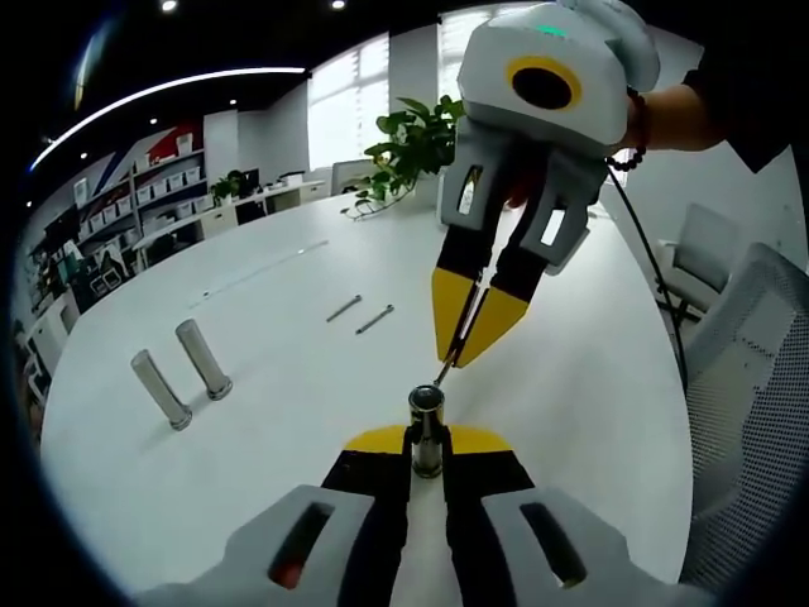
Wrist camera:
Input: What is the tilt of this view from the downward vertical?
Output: around 60 deg
